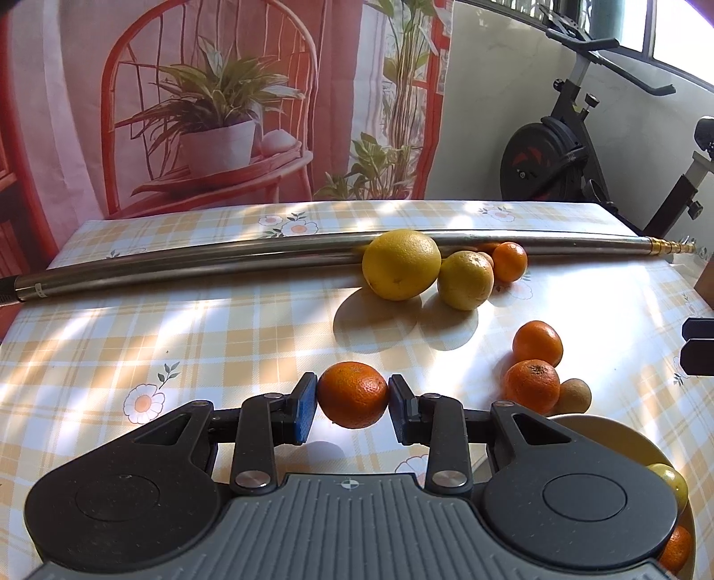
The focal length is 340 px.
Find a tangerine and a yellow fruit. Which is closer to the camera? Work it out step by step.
Tangerine: pixel (353, 395), depth ≈ 13.3 cm
Yellow fruit: pixel (402, 263), depth ≈ 22.8 cm
Depths: 13.3 < 22.8
Answer: tangerine
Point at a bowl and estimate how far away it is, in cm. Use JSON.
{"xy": [606, 432], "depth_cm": 14.6}
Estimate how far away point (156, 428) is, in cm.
7.7
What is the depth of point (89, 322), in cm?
21.6
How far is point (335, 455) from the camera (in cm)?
16.5
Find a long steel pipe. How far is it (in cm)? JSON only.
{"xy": [323, 248], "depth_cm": 27.0}
